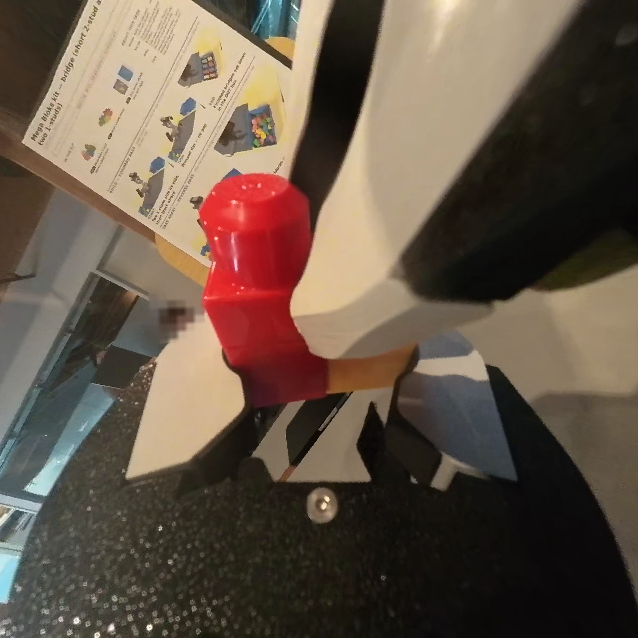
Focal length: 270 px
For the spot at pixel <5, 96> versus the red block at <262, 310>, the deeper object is the spot at pixel <5, 96>.
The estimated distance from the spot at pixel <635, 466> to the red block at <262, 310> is 23.5 centimetres.
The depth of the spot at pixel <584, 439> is 18.0 centimetres.
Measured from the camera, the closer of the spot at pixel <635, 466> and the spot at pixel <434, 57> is the spot at pixel <434, 57>.
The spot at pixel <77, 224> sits 313.3 centimetres from the camera.
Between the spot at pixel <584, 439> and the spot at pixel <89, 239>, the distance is 433.5 centimetres.
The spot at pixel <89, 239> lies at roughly 320.7 centimetres from the camera.
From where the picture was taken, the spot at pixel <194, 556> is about 4.3 centimetres away.
